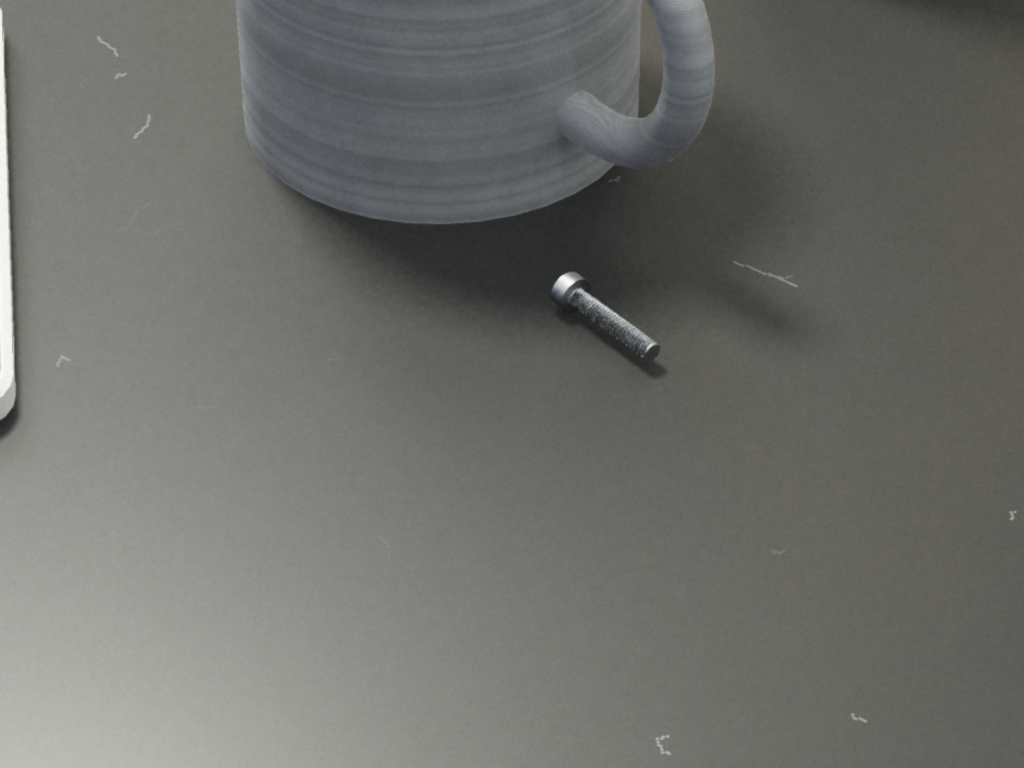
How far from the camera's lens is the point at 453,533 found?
55.4cm

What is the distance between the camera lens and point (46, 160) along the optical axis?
0.647 meters

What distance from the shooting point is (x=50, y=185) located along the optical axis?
64.0 centimetres

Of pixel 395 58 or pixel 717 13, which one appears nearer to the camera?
pixel 395 58

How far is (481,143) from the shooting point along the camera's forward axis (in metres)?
0.617

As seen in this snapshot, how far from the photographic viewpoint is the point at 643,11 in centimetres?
69.2

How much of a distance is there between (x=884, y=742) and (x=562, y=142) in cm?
16.6

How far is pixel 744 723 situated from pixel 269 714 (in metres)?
0.080

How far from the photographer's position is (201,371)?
59.1cm

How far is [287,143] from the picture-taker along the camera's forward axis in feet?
2.074

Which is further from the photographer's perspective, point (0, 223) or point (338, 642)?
point (0, 223)

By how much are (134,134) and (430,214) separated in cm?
7.2

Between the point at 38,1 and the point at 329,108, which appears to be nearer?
the point at 329,108

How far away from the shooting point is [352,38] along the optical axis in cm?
60.5

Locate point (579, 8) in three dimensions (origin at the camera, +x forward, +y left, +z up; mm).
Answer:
(610, -13, 74)

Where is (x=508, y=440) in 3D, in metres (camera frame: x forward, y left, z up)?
(0.575, 0.001, -0.011)

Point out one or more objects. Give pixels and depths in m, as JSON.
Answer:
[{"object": "bolt", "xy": [580, 299], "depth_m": 0.600}]

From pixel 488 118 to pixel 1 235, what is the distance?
0.327 feet
